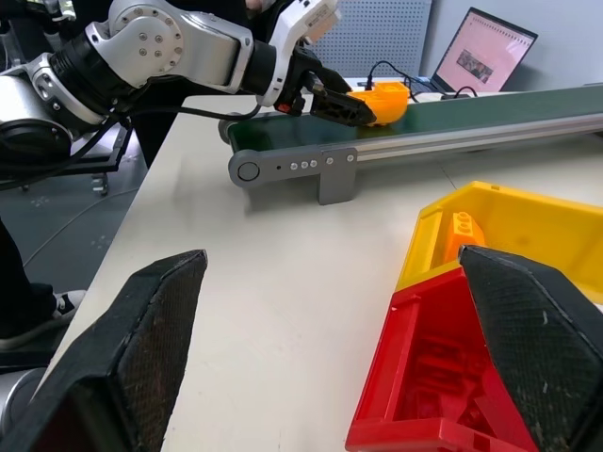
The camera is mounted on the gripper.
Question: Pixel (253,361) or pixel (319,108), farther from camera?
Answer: pixel (319,108)

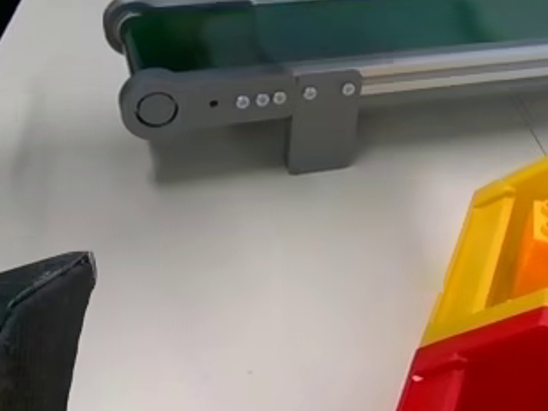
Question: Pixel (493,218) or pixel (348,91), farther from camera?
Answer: pixel (348,91)

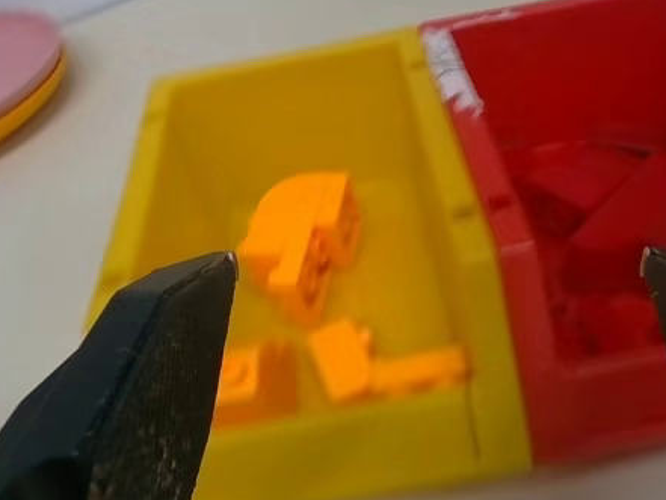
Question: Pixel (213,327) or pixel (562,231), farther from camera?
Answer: pixel (562,231)

